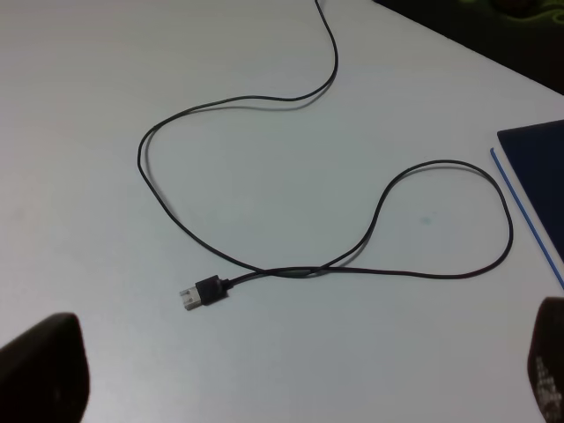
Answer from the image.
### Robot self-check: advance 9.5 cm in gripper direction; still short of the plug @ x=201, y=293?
yes

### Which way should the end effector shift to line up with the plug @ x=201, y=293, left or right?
left

